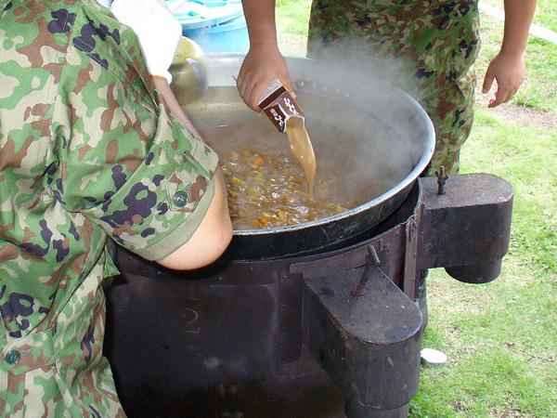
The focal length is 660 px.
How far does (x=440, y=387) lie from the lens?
3.32m

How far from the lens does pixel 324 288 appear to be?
77.9 inches

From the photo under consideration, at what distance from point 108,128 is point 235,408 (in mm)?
1411

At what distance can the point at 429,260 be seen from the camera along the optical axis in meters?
2.50

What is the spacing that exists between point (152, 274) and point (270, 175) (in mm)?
919

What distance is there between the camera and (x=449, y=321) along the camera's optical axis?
3.71 meters

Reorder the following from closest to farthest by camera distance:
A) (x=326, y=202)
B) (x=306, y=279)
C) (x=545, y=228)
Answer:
1. (x=306, y=279)
2. (x=326, y=202)
3. (x=545, y=228)

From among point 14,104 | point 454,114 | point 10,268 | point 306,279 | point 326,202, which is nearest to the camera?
point 14,104

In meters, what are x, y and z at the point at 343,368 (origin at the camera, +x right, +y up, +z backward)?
(0.19, -0.46, -1.92)

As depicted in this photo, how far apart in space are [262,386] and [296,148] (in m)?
0.87

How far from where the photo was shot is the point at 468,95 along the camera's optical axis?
127 inches

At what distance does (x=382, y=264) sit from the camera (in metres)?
2.15

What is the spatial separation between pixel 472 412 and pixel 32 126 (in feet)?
9.01

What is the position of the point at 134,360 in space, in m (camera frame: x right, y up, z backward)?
(-0.48, -0.51, -2.22)

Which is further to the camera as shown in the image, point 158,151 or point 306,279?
point 306,279

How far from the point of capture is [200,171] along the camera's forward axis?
1227 mm

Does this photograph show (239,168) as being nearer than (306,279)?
No

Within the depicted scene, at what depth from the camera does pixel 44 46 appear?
1.04 m

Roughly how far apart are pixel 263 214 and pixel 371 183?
0.50 m

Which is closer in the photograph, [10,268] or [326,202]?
[10,268]

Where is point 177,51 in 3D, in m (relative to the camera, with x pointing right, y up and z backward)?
(-0.39, 0.61, -2.54)

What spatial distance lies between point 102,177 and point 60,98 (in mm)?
144

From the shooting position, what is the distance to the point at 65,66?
3.44 feet
